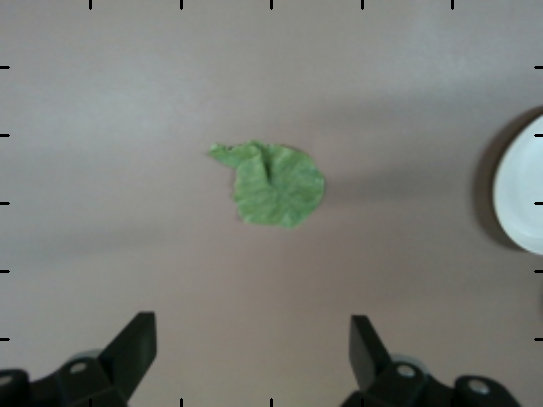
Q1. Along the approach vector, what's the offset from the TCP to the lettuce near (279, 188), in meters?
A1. around 0.258 m

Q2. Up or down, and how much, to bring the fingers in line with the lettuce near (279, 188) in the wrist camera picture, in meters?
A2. up 0.063 m

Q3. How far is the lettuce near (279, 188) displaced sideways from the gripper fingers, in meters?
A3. right 0.017 m

